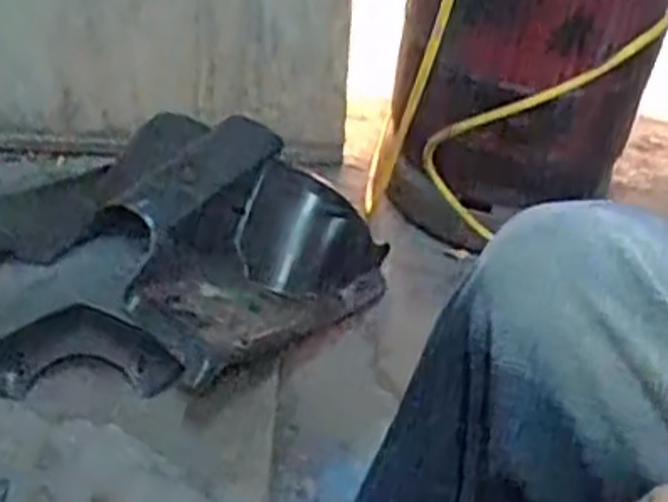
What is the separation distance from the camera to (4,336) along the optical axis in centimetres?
96.3

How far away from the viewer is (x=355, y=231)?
109.1 centimetres

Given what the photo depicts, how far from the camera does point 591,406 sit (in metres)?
0.392

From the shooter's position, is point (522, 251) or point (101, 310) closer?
point (522, 251)

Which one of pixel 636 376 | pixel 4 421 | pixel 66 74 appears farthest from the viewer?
pixel 66 74

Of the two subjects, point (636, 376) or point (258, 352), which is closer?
point (636, 376)

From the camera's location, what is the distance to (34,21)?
1.187m

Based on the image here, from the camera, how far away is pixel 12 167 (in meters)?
1.265

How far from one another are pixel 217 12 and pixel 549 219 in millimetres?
857

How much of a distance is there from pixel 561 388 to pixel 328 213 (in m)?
0.711

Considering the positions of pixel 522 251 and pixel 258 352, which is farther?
pixel 258 352

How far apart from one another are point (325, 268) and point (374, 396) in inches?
6.19

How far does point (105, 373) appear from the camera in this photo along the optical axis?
3.115ft

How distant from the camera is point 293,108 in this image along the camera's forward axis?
4.192 ft

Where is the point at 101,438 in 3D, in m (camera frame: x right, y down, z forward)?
(-0.228, 0.184, 0.916)

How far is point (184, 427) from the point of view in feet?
3.024

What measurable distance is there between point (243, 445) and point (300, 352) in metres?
0.125

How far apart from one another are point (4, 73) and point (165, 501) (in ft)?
2.164

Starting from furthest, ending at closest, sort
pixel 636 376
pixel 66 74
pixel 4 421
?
pixel 66 74 > pixel 4 421 > pixel 636 376

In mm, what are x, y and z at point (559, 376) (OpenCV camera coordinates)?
(95, 53, 395)

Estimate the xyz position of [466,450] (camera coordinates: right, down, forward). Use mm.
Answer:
(62, 92, 432)

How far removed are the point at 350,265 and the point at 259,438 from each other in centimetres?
25.1

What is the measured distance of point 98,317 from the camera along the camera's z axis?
0.955 metres
